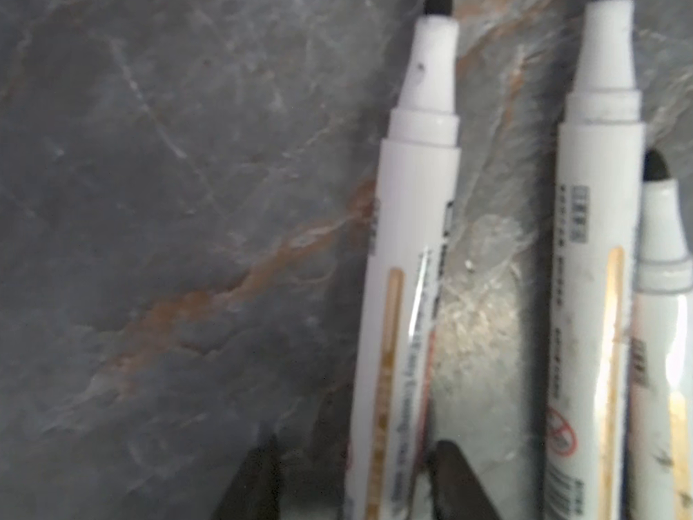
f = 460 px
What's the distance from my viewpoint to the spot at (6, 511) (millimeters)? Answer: around 99 mm
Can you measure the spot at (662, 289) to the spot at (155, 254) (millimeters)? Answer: around 94 mm
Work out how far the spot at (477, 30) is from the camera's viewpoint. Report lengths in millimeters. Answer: around 81 mm
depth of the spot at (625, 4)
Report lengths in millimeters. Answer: around 74 mm
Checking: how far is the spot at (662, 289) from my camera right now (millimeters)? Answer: around 88 mm
